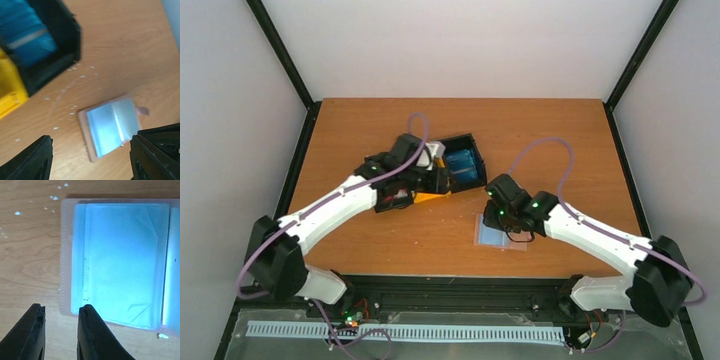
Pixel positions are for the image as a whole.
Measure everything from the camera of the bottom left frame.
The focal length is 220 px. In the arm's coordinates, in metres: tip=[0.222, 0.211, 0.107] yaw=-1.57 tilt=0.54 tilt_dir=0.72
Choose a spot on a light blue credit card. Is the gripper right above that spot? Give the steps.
Light blue credit card: pixel (122, 265)
Where the gripper would land: (104, 270)
Error right in the image ≈ 0.014 m
Error up in the image ≈ 0.005 m
Image right, in the arm's axes = (cos(yaw), sin(yaw)) = (cos(-1.57), sin(-1.57)) = (0.001, -1.000)
Image up, in the arm's axes = (-sin(yaw), cos(yaw)) = (1.000, 0.001)
Move = error right × image right + error up × image up = 0.014 × (0.001, -1.000) + 0.005 × (1.000, 0.001) = (0.005, -0.014) m
Target = tip + move = (0.222, 0.211) + (0.005, -0.014) = (0.227, 0.197) m
Length of the move = √(0.005² + (-0.014)²) = 0.015 m
Lined up (within 0.02 m)? 0.015 < 0.02, so yes
